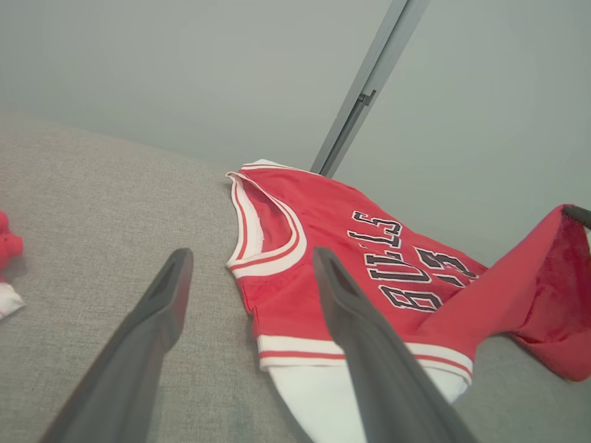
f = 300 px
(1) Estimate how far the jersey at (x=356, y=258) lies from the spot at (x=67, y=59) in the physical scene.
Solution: 582 mm
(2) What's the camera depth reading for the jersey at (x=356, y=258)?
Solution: 293 mm
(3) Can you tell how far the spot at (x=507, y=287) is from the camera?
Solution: 284 mm
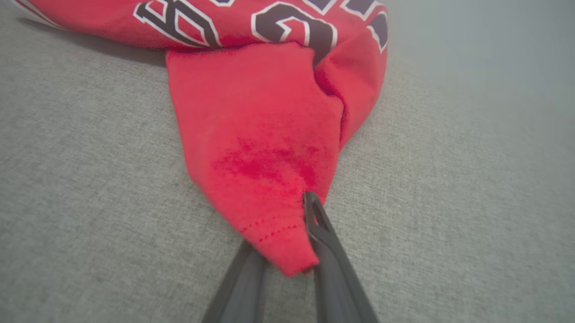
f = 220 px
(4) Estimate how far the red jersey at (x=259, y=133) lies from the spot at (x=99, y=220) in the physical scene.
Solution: 74 mm
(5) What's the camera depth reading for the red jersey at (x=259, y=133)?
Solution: 85 mm
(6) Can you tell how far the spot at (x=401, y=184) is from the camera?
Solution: 116 mm
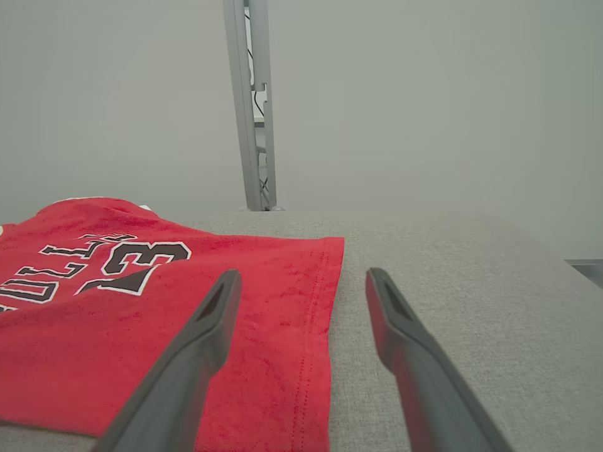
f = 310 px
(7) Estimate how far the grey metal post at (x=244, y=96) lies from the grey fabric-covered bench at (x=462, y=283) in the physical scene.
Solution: 523 mm
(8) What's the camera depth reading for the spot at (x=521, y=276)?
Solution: 284 mm
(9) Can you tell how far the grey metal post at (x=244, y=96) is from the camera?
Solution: 617 mm
